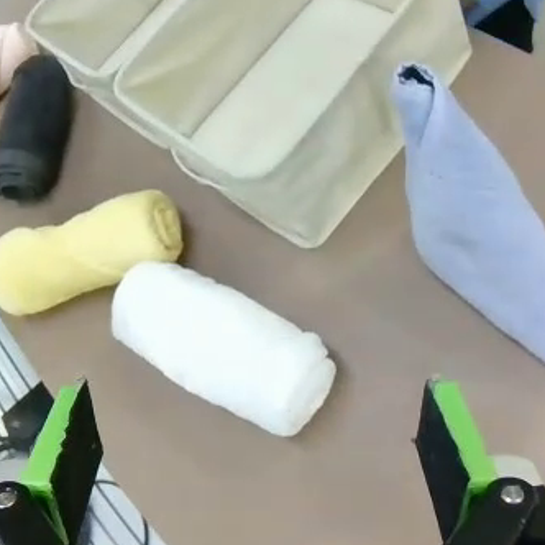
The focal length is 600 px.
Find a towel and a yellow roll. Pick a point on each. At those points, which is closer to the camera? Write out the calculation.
Towel: pixel (480, 233), depth ≈ 39.9 cm
Yellow roll: pixel (45, 266), depth ≈ 60.2 cm
Compare the depths: 39.9 < 60.2
Closer to the camera: towel
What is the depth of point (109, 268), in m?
0.585
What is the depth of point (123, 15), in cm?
76.4
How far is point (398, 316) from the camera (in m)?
0.504
